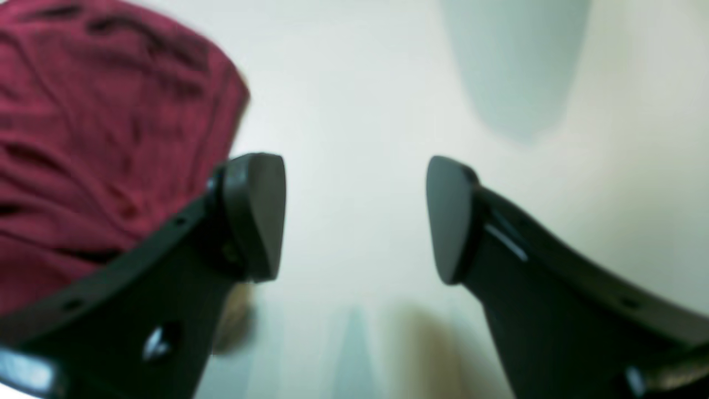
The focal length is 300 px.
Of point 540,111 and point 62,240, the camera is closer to point 62,240.
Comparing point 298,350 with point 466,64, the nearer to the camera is point 298,350.
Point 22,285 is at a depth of 6.6 inches.
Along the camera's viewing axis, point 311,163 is 7.7 inches out.
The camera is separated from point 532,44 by 9.5 inches.
